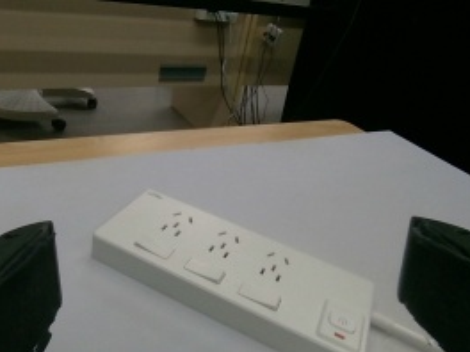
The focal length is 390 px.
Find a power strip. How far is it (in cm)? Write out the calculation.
Position in the image: (234, 281)
Edge pixels: (118, 213), (368, 338)
Span in pixels = √((368 − 118)² + (338 − 213)²) = 280 px
Real span ≈ 21.2 cm
Distance = focal length × real span / span in pixels = 390 × 21.2 / 280 = 29.5 cm
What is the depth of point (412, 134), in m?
1.191
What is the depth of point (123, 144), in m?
0.527
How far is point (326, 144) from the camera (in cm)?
58.3
